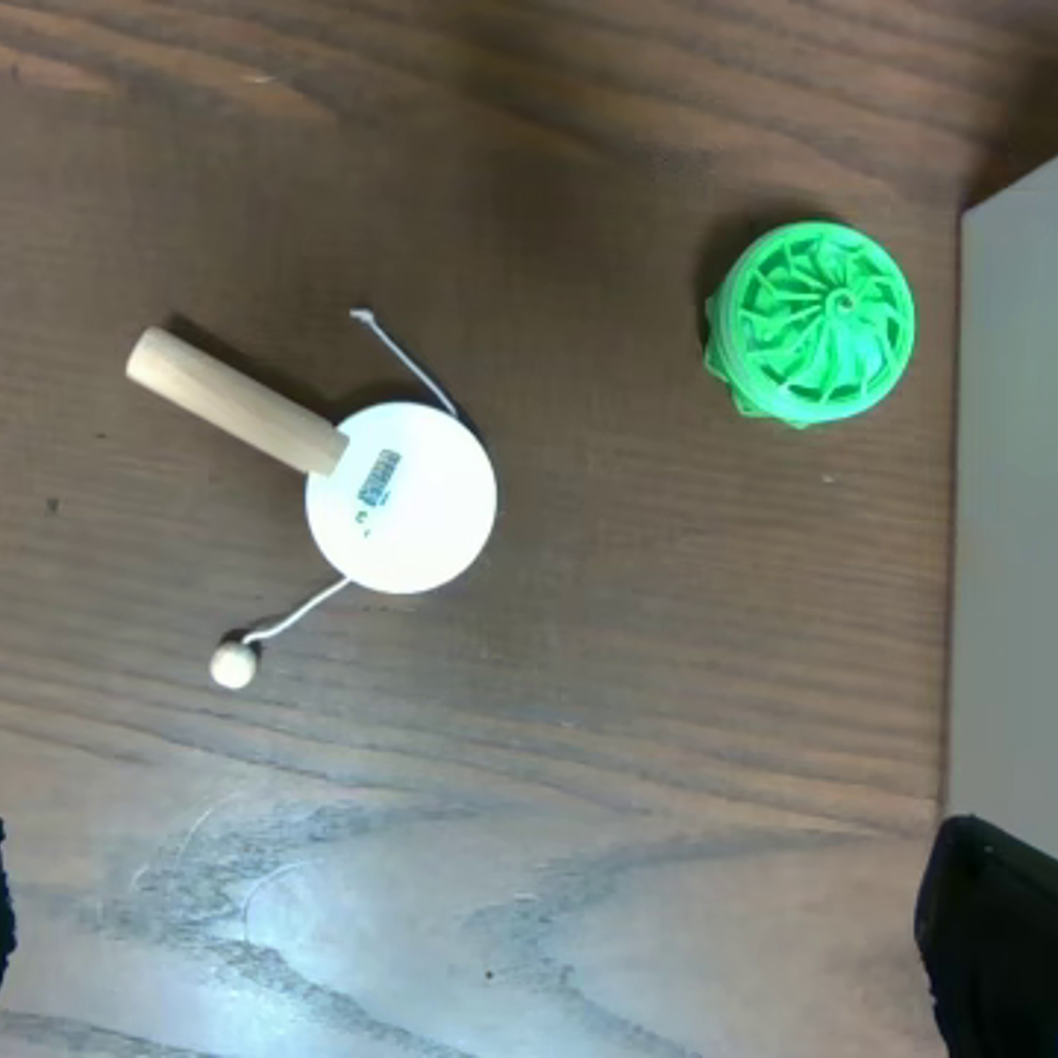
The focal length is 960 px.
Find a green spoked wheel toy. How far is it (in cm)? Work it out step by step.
Position in the image: (812, 304)
Edges: (709, 323), (915, 323)
Size in the image = 915 − 709 = 206 px
Real size ≈ 5.2 cm
Depth = focal length × real size / size in the image = 960 × 5.2 / 206 = 24.2 cm
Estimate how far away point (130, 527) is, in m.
0.257
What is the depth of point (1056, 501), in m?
0.225
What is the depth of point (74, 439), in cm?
25.7
